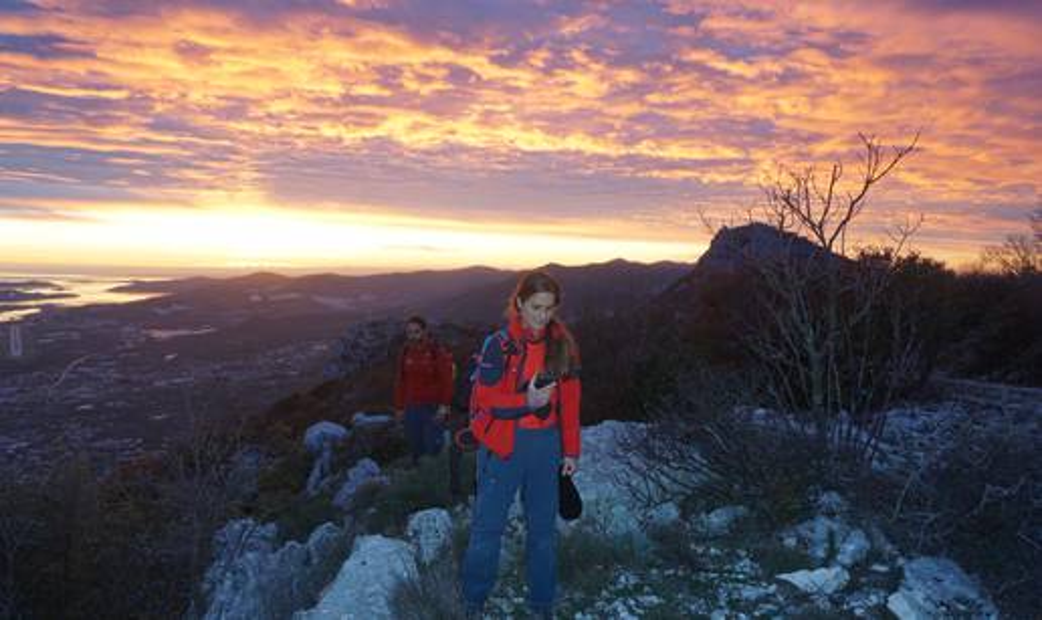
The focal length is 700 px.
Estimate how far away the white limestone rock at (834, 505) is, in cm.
500.8
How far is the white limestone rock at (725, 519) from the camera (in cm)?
506.2
